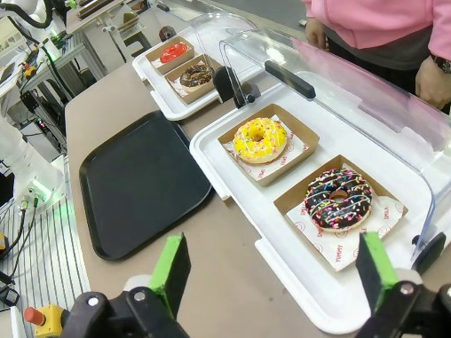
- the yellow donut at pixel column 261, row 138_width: 0.092 m
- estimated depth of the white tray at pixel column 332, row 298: 0.359 m
